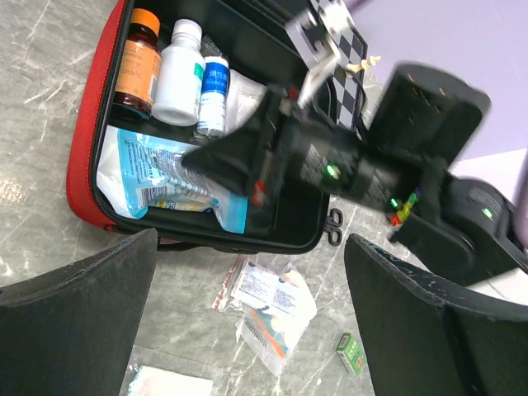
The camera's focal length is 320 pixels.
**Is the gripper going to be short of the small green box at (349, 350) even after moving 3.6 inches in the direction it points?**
no

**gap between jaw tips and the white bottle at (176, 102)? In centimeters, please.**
~20.2 centimeters

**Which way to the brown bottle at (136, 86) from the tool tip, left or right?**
left

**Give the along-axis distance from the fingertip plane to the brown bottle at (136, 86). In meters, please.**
~0.169 meters

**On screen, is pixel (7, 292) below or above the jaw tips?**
below

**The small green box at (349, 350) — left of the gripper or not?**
no

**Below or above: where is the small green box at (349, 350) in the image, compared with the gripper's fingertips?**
below

